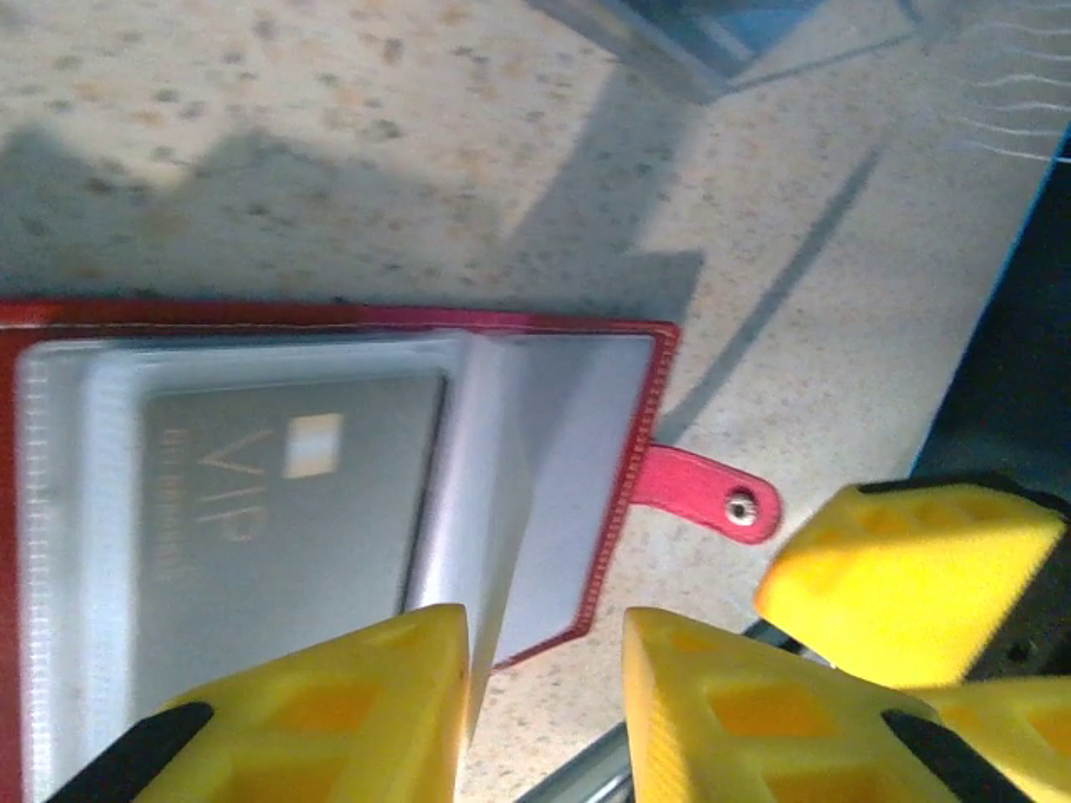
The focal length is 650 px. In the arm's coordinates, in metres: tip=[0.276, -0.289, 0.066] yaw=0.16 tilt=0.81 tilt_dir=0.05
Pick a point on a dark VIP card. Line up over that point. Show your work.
Dark VIP card: pixel (285, 489)
Spot straight below the gripper: (371, 498)
Error right in the picture ≈ -0.014 m
Error up in the picture ≈ 0.011 m
Picture right, in the arm's axes = (cos(yaw), sin(yaw)) = (cos(0.16), sin(0.16)) = (0.987, 0.159)
Picture up, in the arm's axes = (-sin(yaw), cos(yaw)) = (-0.159, 0.987)
Move = error right × picture right + error up × picture up = -0.014 × (0.987, 0.159) + 0.011 × (-0.159, 0.987) = (-0.016, 0.009) m
Target = tip + move = (0.276, -0.289) + (-0.016, 0.009) = (0.260, -0.280) m
Distance to move = √((-0.016)² + 0.009²) = 0.018 m
Lined up before moving (within 0.02 m)? 0.018 < 0.02, so yes
